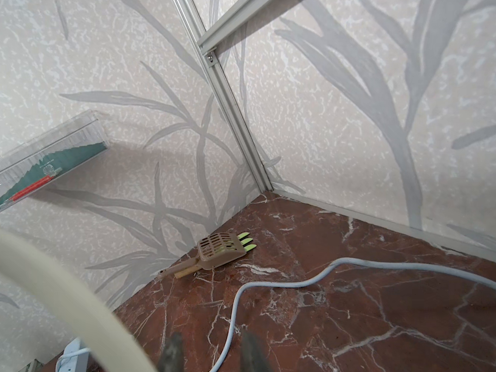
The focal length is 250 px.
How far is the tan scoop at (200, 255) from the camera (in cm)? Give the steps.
Physical size ≈ 19.4 cm
Opposite edges: (158, 274), (240, 239)
Size in pixels = sqrt((240 - 158)^2 + (274 - 239)^2) = 89 px
Depth = focal length * physical size / size in pixels = 250 * 19.4 / 89 = 54.5 cm
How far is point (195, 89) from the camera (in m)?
0.650
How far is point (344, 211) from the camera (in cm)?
51.1
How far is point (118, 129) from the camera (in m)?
0.602
